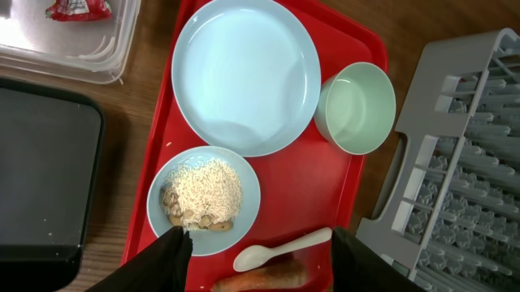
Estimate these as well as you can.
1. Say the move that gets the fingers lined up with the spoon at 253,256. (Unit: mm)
8 to the left / 210 down
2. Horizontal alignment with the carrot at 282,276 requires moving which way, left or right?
right
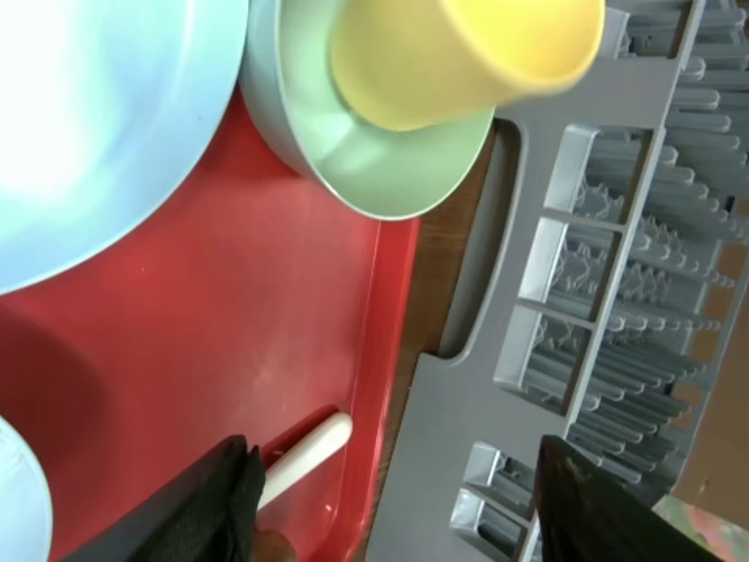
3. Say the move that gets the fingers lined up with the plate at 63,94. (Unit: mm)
97 to the left / 57 up
